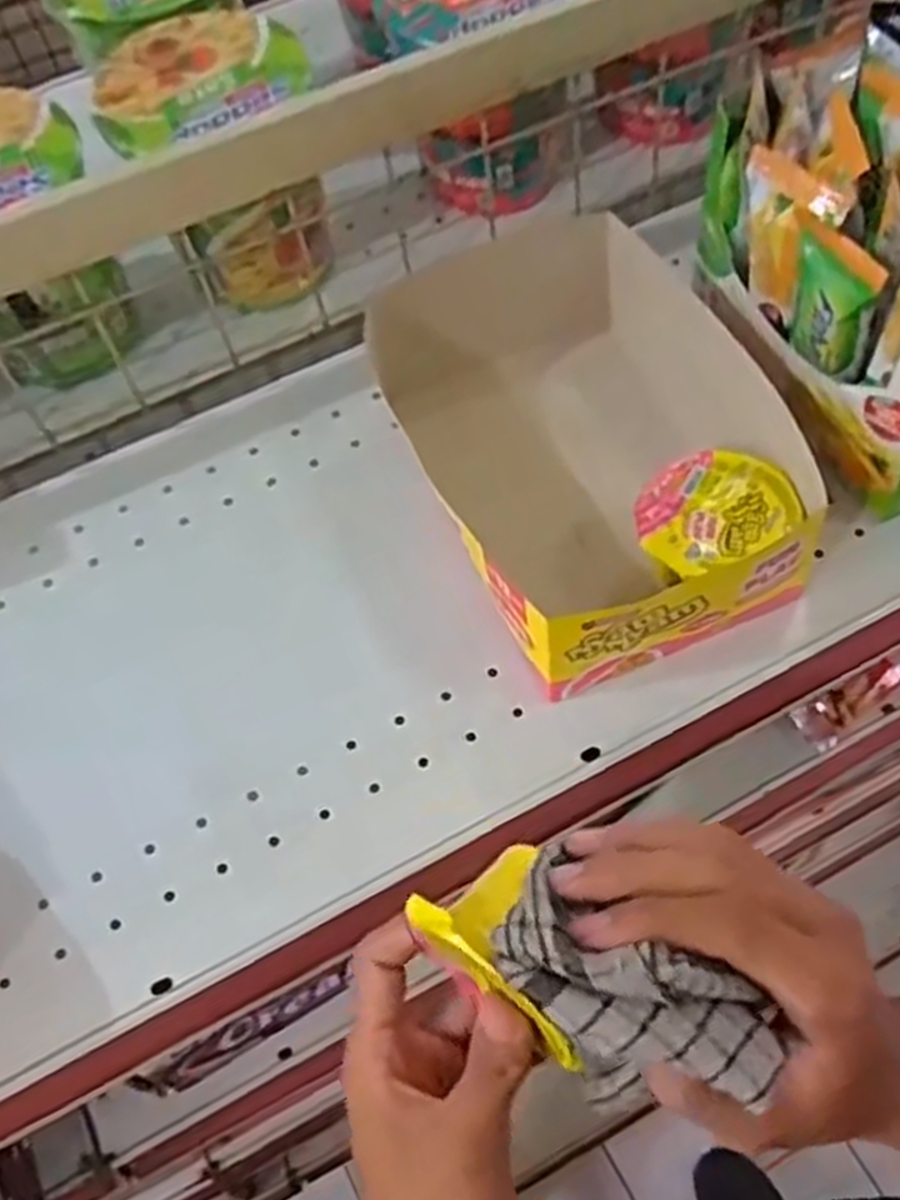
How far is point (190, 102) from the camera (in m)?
0.500
